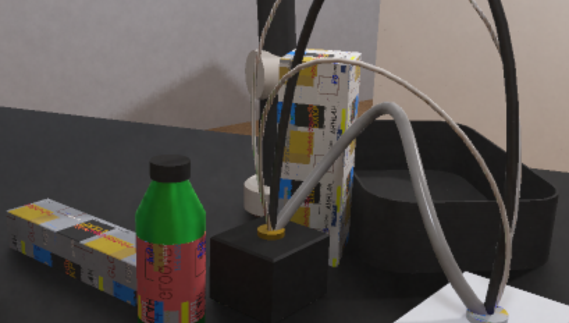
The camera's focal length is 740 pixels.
1. Please tell me the depth of the bin near column 448, row 177 as seen from the camera. [mm] A rough figure will do.
988 mm
2. Which is at less depth: the box near column 315, row 138 or the spot at column 199, row 241?
the spot at column 199, row 241
3. For this image, is the spot at column 274, row 106 less than 380 mm away from the camera? Reply YES or NO.
NO
